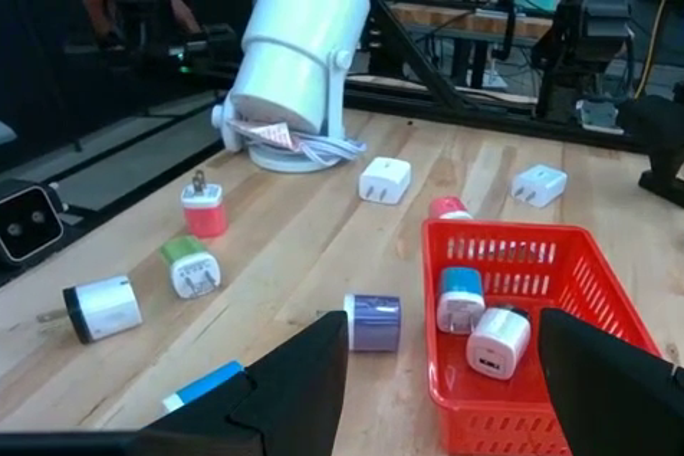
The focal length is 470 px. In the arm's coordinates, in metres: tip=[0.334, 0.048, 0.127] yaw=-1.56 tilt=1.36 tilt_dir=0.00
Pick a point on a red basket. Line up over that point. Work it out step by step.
Red basket: pixel (538, 261)
Spot straight below the gripper: below the picture
Gap right in the picture ≈ 0.082 m
Gap up in the picture ≈ 0.191 m
Picture right, in the arm's axes = (cos(yaw), sin(yaw)) = (cos(-1.56), sin(-1.56)) = (0.011, -1.000)
Picture up, in the arm's axes = (-sin(yaw), cos(yaw)) = (1.000, 0.011)
Move = gap right · picture right + gap up · picture up = 0.082 · (0.011, -1.000) + 0.191 · (1.000, 0.011) = (0.192, -0.080) m
New position = tip + move = (0.334, 0.048) + (0.192, -0.080) = (0.526, -0.032) m
Distance to move = √(0.192² + (-0.080)²) = 0.208 m
Lined up before moving (within 0.02 m)? 0.208 ≥ 0.02, so no
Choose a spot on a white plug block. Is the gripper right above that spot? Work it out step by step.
White plug block: pixel (385, 179)
Spot straight below the gripper: below the picture
Gap right in the picture ≈ -0.031 m
Gap up in the picture ≈ 0.323 m
Picture right, in the arm's axes = (cos(yaw), sin(yaw)) = (cos(-1.56), sin(-1.56)) = (0.011, -1.000)
Picture up, in the arm's axes = (-sin(yaw), cos(yaw)) = (1.000, 0.011)
Move = gap right · picture right + gap up · picture up = -0.031 · (0.011, -1.000) + 0.323 · (1.000, 0.011) = (0.323, 0.035) m
New position = tip + move = (0.334, 0.048) + (0.323, 0.035) = (0.657, 0.083) m
Distance to move = √(0.323² + 0.035²) = 0.325 m
Lined up (within 0.02 m)? 0.325 ≥ 0.02, so no
